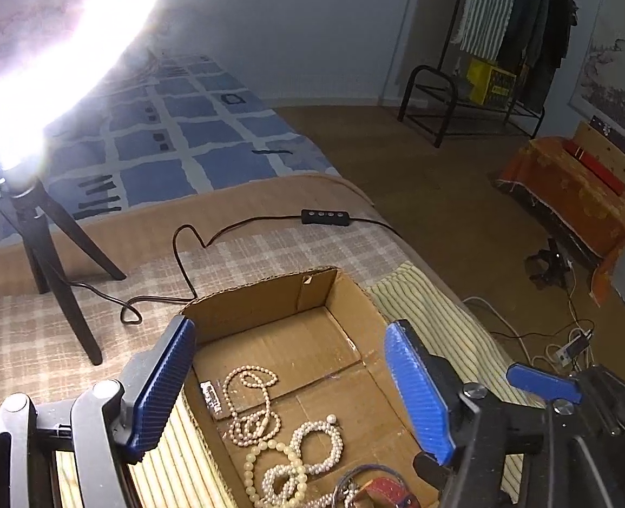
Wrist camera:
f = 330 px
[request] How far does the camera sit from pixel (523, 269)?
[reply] 104.3 cm.
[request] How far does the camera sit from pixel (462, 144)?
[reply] 177.6 cm.
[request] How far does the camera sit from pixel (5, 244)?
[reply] 32.1 cm.
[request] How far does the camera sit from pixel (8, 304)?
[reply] 26.8 cm.
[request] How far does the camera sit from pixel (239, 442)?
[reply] 24.3 cm.
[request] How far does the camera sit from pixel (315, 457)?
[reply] 24.8 cm.
